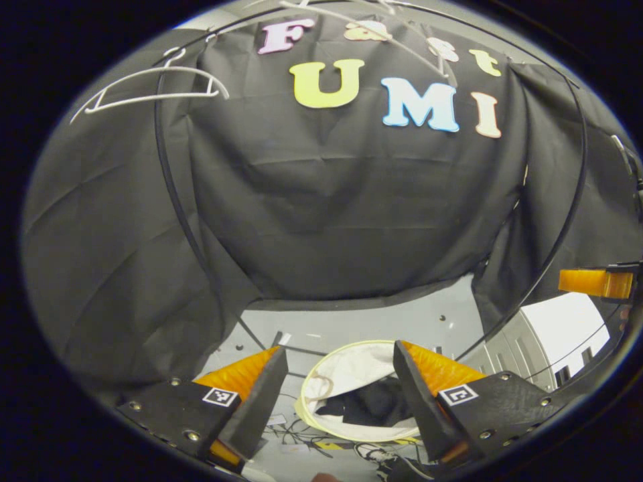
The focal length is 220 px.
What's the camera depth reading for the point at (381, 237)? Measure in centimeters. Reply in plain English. 94.4 centimeters, roughly.
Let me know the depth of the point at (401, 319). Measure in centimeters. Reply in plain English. Maybe 111.8 centimeters.
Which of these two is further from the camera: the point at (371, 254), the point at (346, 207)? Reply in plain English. The point at (371, 254) is the farther one.
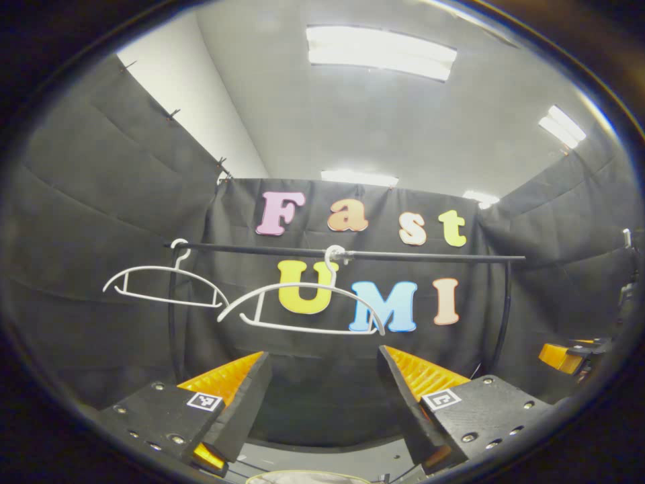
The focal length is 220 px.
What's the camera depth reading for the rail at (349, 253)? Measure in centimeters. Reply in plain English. 46.2 centimeters, roughly.
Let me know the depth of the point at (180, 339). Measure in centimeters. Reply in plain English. Maybe 92.2 centimeters.
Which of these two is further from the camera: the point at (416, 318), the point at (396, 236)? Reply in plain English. The point at (396, 236) is the farther one.
